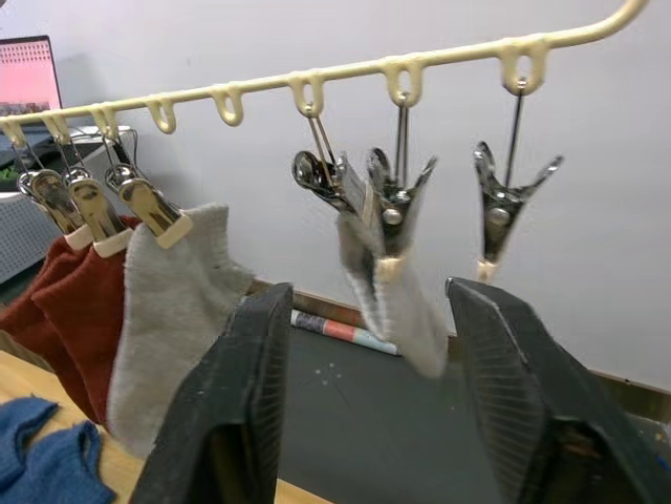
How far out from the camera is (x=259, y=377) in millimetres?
66

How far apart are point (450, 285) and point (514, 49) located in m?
0.089

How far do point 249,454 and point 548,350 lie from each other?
5.2cm

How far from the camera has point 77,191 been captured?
0.742 ft

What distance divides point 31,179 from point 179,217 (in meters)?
0.079

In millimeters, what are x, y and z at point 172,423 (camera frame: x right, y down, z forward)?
(-25, 26, 62)

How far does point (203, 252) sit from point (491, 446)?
226 millimetres

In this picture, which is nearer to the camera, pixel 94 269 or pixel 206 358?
pixel 206 358

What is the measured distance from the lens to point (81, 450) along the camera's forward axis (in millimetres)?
322

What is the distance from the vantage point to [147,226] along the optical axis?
22.9cm

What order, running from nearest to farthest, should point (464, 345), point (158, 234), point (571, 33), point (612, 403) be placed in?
point (612, 403) < point (464, 345) < point (571, 33) < point (158, 234)

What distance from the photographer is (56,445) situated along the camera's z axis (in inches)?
12.74

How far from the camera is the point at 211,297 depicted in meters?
0.275

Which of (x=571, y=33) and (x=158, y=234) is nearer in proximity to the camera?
(x=571, y=33)

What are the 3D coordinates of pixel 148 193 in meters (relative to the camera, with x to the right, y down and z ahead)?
(-0.100, -0.030, 0.219)

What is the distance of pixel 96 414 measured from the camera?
27.6 centimetres

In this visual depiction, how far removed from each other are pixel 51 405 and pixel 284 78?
1.198 feet

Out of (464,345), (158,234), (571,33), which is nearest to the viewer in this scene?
(464,345)

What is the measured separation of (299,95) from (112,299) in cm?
17.7

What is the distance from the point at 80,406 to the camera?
0.951 feet

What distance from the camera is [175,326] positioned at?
0.258m

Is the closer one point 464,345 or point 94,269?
point 464,345

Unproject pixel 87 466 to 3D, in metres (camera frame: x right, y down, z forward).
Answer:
(-0.191, 0.166, 0.313)
